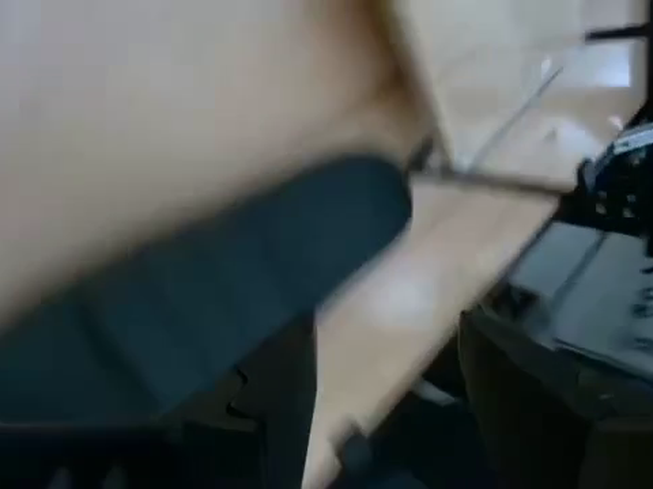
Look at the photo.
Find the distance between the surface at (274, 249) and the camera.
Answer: It's 25.8 cm away.
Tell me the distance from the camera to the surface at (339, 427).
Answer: 34.1 cm or so.
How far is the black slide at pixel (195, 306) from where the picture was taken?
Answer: Approximately 23.6 cm.
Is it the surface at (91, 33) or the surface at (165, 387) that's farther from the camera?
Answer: The surface at (165, 387) is farther.
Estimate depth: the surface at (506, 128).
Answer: Looks like 39.2 cm.
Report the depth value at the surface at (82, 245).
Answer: Maybe 20.8 cm.
